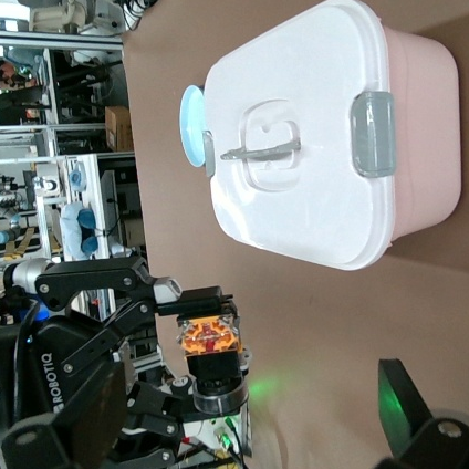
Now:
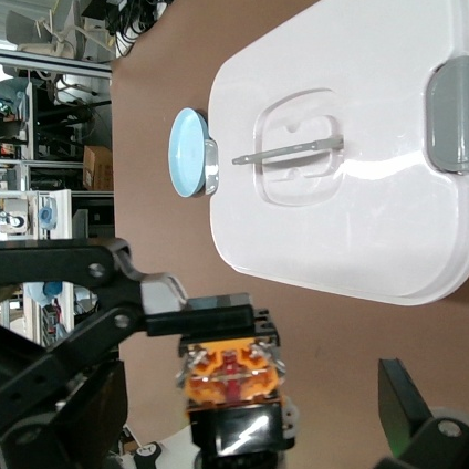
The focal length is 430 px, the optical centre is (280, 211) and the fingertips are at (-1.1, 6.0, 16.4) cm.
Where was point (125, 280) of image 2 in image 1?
[144, 285]
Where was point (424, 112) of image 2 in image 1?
[349, 129]
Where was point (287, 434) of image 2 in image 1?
[242, 367]
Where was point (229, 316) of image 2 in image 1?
[205, 303]
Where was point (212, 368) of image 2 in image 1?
[197, 333]
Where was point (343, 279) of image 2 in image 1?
[305, 249]
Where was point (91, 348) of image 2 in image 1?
[129, 324]
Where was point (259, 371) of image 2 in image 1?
[224, 333]
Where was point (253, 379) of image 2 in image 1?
[221, 338]
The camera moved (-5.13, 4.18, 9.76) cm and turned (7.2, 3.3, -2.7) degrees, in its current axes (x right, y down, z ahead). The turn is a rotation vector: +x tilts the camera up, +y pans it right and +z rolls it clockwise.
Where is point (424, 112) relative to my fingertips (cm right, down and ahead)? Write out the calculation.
In image 1: (349, 129)
Lens distortion: small
With the camera's turn undone = (349, 129) rotated by (-7.2, -3.3, 2.7) degrees = (325, 187)
Parallax in x = 325 - 424 = -99 px
Pixels from centre = 325 - 280 = 45 px
Depth = (focal length * move right - pixels from centre * move ahead) / parallax = (430 * (-5.13) - 45 * 9.76) / (-99) = (-2205.9 - 439.2) / (-99) = -2645.1 / (-99) = 26.7 cm
Right of the camera = (x - centre x) * depth / focal length = (424 - 280) * 26.7 / 430 = 8.9 cm
Down from the camera = (y - centre y) * depth / focal length = (112 - 211) * 26.7 / 430 = -6.1 cm
From the fingertips = (right, down, depth) - fingertips = (8.9, -6.1, 26.7) - (-1.1, 6.0, 16.4) = (10.0, -12.1, 10.3) cm
Between the fingers? no
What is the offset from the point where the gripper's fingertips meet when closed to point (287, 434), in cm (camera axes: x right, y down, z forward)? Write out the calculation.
In image 1: (242, 367)
Lens distortion: small
With the camera's turn undone = (242, 367) rotated by (-7.2, -3.3, 2.7) degrees = (205, 430)
Parallax in x = 205 - 287 = -82 px
Pixels from centre = 205 - 280 = -75 px
Depth = (focal length * move right - pixels from centre * move ahead) / parallax = (430 * (-5.13) - (-75) * 9.76) / (-82) = (-2205.9 - (-732)) / (-82) = -1473.9 / (-82) = 18.0 cm
Right of the camera = (x - centre x) * depth / focal length = (287 - 280) * 18.0 / 430 = 0.3 cm
Down from the camera = (y - centre y) * depth / focal length = (434 - 211) * 18.0 / 430 = 9.3 cm
From the fingertips = (right, down, depth) - fingertips = (0.3, 9.3, 18.0) - (-1.1, 6.0, 16.4) = (1.4, 3.3, 1.6) cm
Between the fingers? no
